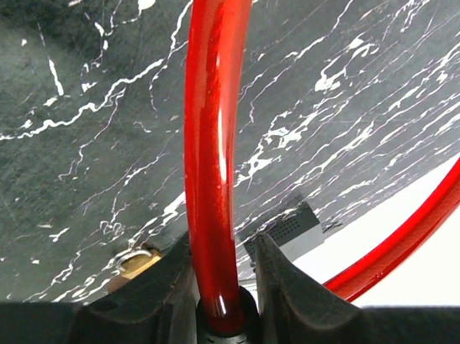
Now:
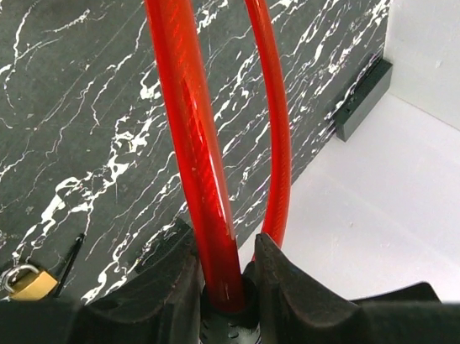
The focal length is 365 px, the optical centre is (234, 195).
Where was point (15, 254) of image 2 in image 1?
[131, 240]
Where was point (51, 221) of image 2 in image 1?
[173, 213]
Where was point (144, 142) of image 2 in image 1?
[298, 137]
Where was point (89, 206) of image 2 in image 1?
hidden
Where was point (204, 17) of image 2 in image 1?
out of view
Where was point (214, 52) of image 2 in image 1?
[432, 28]
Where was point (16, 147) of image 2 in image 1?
[151, 150]
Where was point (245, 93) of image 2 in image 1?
[442, 77]
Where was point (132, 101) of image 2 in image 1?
[302, 94]
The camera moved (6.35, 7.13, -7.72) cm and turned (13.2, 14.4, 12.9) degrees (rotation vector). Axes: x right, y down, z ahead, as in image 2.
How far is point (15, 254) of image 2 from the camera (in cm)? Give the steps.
Match in image 1: (131, 240)
Lens distortion: small
Without the rotation = (131, 240) rotated by (-13.2, -14.4, -12.9) degrees = (37, 378)
Disparity in y = 378 − 254 = 124 px
Pixels from centre = 378 − 195 = 183 px
Depth = (focal length × move down − pixels from centre × move ahead) / disparity = (365 × 7.13 − 183 × (-7.72)) / 124 = (2602.45 − (-1412.76)) / 124 = 4015.21 / 124 = 32.4 cm
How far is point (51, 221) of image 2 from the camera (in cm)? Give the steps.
Match in image 1: (173, 213)
Lens distortion: small
Without the rotation = (173, 213) rotated by (-13.2, -14.4, -12.9) degrees = (84, 331)
Disparity in y = 331 − 221 = 110 px
Pixels from centre = 331 − 195 = 136 px
Depth = (focal length × move down − pixels from centre × move ahead) / disparity = (365 × 7.13 − 136 × (-7.72)) / 110 = (2602.45 − (-1049.92)) / 110 = 3652.37 / 110 = 33.2 cm
